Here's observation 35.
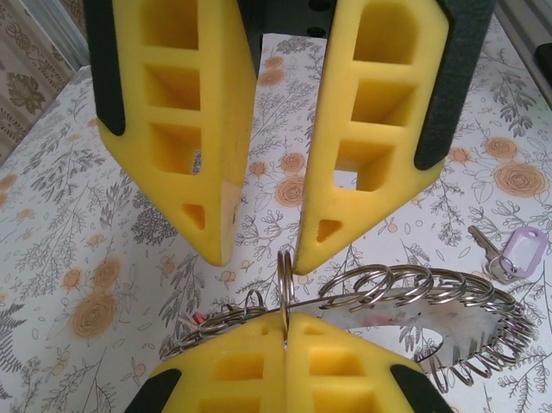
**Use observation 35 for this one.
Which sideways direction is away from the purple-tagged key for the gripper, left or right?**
left

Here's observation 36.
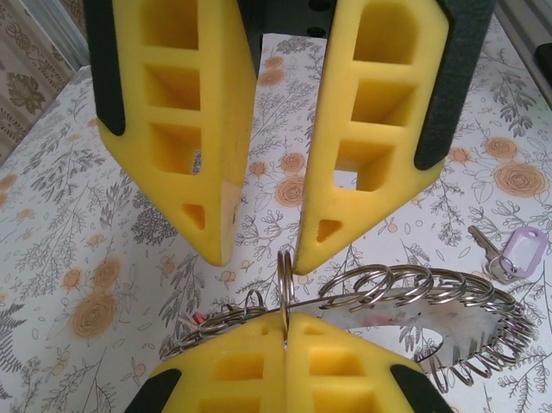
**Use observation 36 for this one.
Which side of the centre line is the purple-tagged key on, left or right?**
right

